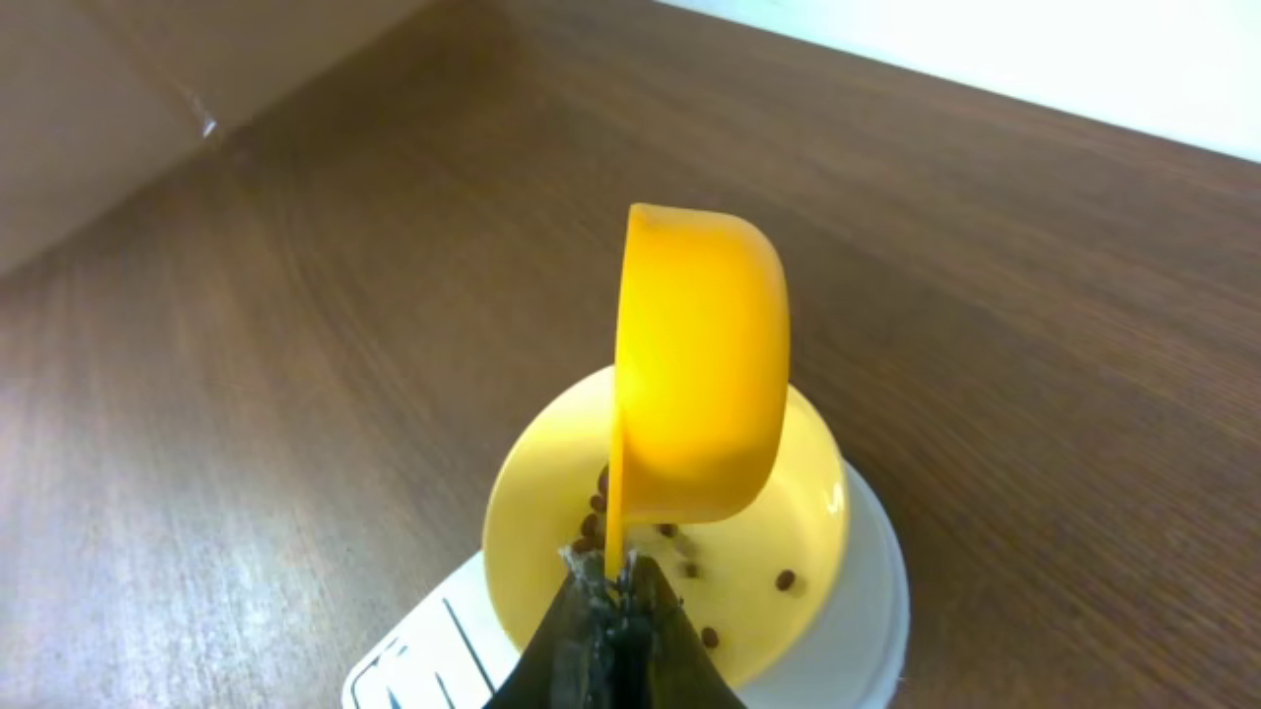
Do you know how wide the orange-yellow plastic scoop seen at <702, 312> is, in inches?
1.1 inches
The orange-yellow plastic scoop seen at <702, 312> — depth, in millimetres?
99 millimetres
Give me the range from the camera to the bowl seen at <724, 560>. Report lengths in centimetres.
22.8 centimetres
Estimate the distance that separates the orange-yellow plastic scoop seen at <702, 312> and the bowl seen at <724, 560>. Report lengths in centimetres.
15.4 centimetres
